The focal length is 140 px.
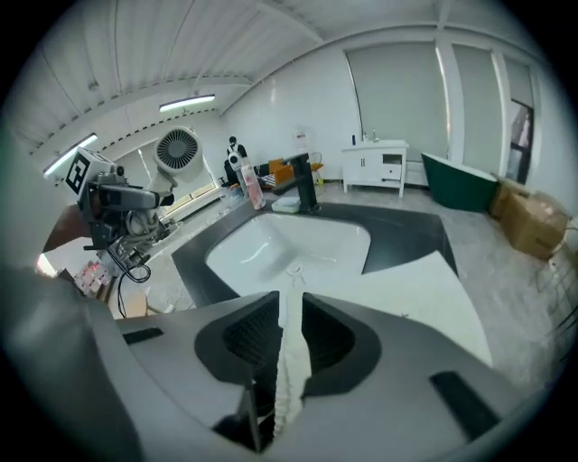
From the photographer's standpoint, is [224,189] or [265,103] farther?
[224,189]

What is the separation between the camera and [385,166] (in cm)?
164.0

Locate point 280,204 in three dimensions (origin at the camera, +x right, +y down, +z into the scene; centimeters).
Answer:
(-4.0, -9.1, 50.3)

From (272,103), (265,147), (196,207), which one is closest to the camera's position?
(272,103)

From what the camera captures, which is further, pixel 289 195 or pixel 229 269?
pixel 289 195

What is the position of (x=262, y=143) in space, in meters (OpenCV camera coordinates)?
(-0.771, -2.297, 3.259)

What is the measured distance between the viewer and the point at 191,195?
3.70 metres

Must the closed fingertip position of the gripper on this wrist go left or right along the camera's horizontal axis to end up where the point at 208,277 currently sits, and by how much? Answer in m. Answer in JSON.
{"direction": "left", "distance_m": 0.196}

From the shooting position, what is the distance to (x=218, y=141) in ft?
12.18

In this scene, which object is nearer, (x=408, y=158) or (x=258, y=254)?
(x=258, y=254)

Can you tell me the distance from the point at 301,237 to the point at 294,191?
256.2 cm

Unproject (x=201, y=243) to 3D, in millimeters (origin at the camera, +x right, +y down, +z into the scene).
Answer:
(-333, 54, 454)

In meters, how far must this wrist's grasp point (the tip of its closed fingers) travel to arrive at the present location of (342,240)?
0.28

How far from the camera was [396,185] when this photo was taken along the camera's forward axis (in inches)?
66.28

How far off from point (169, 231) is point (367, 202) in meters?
4.48

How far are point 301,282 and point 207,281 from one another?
0.26 m

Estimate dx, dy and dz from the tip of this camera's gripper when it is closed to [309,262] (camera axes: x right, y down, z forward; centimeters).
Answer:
(6.5, 5.4, 31.9)

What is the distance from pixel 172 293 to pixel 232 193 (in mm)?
2810

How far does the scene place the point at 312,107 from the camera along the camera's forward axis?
6.880ft

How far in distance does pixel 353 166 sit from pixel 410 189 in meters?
1.10

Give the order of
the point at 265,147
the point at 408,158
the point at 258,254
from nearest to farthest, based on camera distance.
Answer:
the point at 258,254, the point at 408,158, the point at 265,147

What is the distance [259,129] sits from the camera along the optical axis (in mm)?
3049

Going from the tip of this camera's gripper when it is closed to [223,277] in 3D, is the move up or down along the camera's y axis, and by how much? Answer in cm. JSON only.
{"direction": "down", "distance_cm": 8.6}

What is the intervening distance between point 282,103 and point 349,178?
221.2cm

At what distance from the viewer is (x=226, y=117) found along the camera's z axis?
339.4cm

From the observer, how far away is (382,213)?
33.9 cm

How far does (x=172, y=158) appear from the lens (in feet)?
0.47
